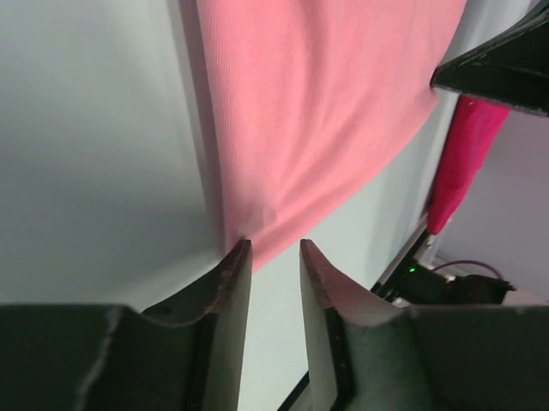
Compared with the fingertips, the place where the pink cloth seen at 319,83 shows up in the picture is higher.
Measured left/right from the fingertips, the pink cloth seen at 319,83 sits 2.1 cm right.
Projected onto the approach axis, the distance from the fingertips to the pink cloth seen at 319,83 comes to 5.1 cm.
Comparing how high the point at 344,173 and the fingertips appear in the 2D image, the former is higher.
